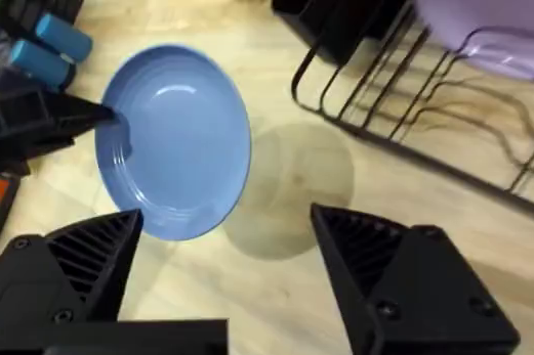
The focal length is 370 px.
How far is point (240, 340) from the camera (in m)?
0.430
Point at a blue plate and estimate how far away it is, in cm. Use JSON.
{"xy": [174, 147], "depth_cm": 36.0}
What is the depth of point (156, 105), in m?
0.367
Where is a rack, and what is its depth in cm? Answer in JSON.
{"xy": [448, 114], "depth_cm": 37.0}
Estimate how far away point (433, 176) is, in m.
0.361
